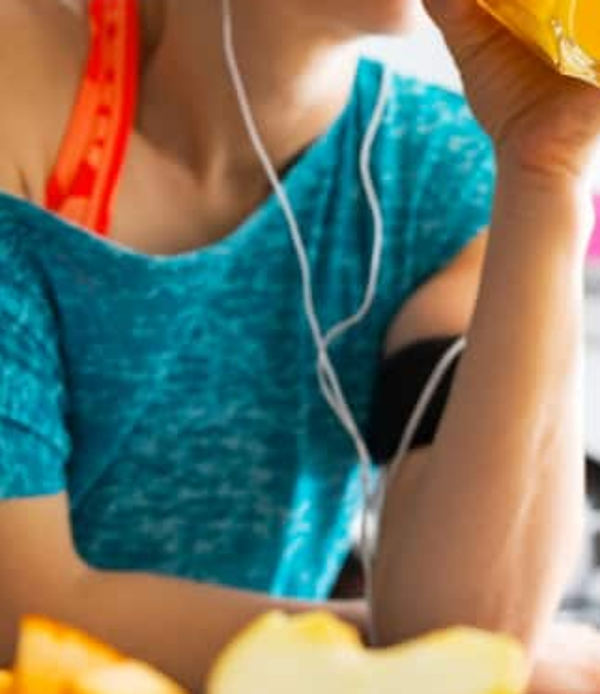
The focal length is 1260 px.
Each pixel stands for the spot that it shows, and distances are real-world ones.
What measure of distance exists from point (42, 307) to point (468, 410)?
1.01ft

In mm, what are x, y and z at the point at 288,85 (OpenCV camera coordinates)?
(-9, -215, 1026)

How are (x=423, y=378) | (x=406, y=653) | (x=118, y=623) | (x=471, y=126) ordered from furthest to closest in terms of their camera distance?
1. (x=471, y=126)
2. (x=423, y=378)
3. (x=118, y=623)
4. (x=406, y=653)

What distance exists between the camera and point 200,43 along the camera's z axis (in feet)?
3.37

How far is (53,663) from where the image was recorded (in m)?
0.33

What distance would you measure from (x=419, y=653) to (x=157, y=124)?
30.2 inches

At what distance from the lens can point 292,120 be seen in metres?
1.05

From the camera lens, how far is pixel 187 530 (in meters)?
0.96

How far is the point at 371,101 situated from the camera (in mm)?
1086

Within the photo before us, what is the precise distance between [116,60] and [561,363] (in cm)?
43

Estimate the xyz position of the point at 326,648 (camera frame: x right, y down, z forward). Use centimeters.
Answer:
(1, 7, 31)

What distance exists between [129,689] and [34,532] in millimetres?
485

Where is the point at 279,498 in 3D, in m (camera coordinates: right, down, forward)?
(-0.02, 0.12, 0.98)

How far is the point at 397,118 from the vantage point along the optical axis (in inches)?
42.6

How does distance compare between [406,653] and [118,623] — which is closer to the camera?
[406,653]

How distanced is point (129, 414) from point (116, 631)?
204mm

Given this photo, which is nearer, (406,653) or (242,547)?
(406,653)

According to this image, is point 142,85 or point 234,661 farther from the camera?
point 142,85

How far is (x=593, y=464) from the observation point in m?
2.34

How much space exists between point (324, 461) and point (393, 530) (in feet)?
0.41

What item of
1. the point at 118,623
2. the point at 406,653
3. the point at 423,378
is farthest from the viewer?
the point at 423,378

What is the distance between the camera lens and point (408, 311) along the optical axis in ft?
3.25

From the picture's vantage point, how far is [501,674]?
0.31 meters
